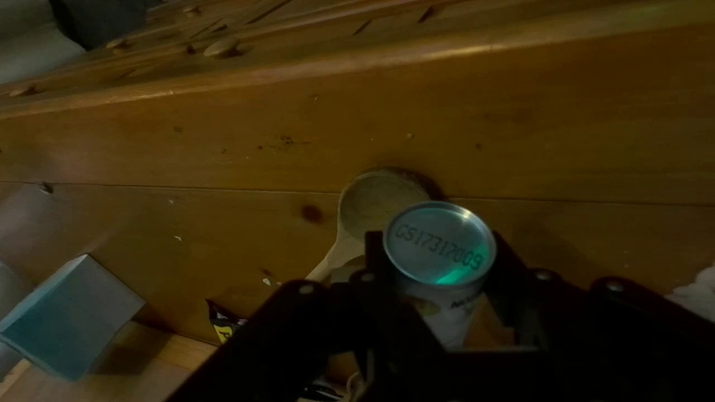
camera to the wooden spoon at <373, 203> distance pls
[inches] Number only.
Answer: 10
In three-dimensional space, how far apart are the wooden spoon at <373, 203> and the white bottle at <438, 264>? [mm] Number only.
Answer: 119
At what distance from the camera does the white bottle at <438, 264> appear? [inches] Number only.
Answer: 5
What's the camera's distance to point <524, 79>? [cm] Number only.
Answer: 17
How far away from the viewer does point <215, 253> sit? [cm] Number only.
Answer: 40
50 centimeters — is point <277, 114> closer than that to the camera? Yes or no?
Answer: yes
